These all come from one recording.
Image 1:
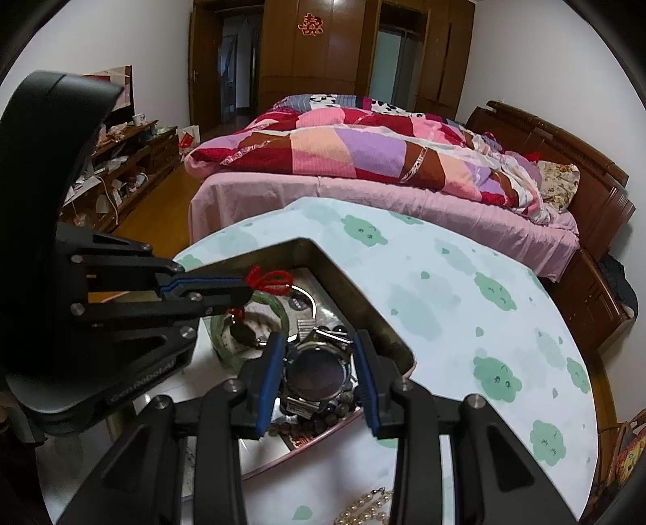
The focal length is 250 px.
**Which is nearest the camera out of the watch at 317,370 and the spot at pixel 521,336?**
The watch at 317,370

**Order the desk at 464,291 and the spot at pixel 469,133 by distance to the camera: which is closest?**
The desk at 464,291

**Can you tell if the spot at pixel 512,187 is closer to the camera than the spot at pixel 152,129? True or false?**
True

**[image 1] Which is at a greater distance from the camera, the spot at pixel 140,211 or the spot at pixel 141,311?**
The spot at pixel 140,211

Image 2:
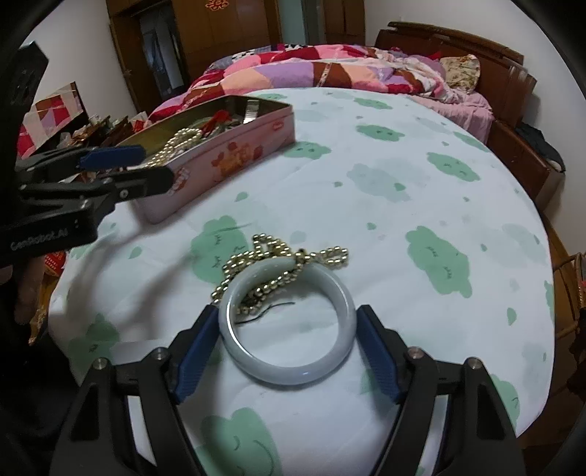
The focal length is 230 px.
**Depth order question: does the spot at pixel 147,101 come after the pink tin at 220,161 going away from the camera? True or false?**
True

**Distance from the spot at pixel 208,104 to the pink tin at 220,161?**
166 mm

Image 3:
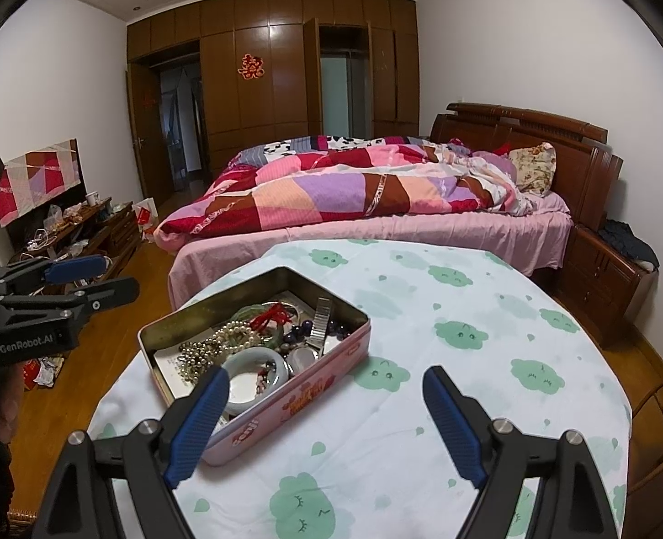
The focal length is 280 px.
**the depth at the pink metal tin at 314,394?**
227 mm

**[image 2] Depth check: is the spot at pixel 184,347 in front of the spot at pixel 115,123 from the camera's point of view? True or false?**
True

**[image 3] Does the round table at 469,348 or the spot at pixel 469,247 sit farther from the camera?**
The spot at pixel 469,247

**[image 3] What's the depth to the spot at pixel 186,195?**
3412 mm

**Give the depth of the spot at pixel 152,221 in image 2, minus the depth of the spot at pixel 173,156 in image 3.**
-3462 mm

